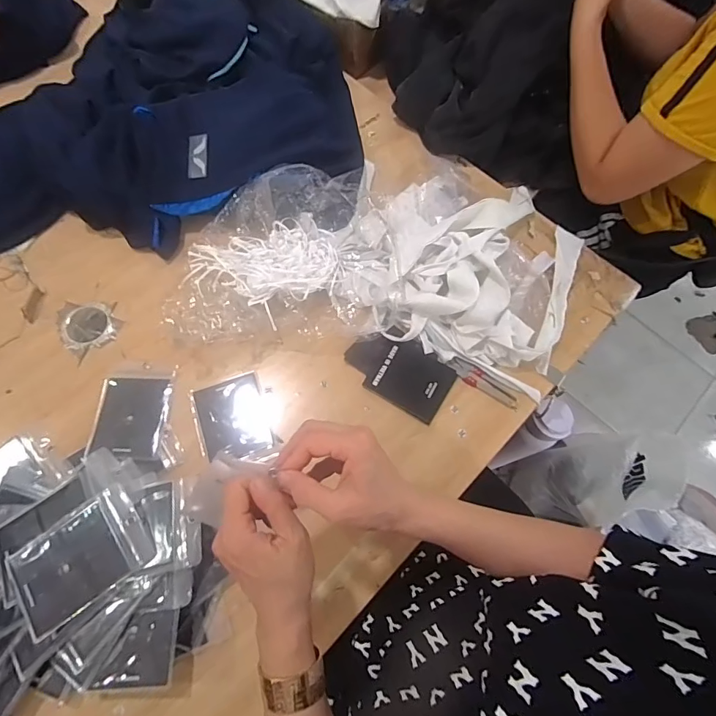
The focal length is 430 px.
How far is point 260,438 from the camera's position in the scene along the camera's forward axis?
54.2 cm

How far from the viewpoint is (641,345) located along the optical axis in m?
1.409

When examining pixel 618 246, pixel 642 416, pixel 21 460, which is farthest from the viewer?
pixel 642 416

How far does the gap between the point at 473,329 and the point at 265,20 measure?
60.0 centimetres

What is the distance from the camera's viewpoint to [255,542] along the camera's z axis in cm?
32.1

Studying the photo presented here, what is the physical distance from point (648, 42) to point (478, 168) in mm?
329

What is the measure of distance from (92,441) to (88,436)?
0.010 meters

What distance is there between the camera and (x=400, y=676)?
35.0cm

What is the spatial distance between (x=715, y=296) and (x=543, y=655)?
1.694m

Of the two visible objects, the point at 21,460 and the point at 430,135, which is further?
the point at 430,135

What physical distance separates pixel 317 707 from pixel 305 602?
7.7 centimetres

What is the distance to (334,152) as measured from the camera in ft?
2.126

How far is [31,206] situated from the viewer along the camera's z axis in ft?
2.063

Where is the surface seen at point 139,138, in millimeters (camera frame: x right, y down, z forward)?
(-291, -291, 577)

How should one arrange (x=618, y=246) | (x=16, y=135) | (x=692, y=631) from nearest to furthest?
(x=692, y=631) → (x=16, y=135) → (x=618, y=246)

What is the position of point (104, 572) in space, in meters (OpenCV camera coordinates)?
(-0.248, 0.210, 0.424)

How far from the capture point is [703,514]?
3.422 feet

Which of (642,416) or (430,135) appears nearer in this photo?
(430,135)

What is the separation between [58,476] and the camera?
506 mm

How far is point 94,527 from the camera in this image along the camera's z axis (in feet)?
1.440

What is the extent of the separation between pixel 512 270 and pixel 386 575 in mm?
424

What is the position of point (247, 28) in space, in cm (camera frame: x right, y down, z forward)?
(-16.9, -50.6, 66.7)

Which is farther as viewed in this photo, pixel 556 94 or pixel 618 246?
pixel 618 246
